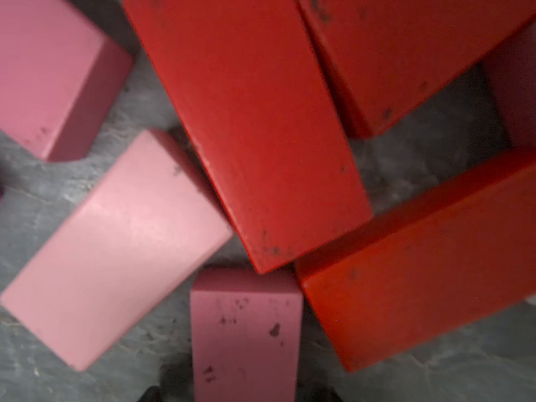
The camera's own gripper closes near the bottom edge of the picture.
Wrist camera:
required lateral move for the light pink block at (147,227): left
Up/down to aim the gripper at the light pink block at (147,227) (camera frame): up
